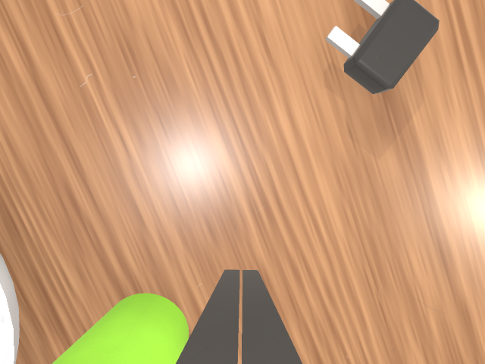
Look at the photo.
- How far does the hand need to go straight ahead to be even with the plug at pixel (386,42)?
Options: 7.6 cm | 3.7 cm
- 3.7 cm
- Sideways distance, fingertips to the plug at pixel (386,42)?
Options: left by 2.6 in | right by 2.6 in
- right by 2.6 in
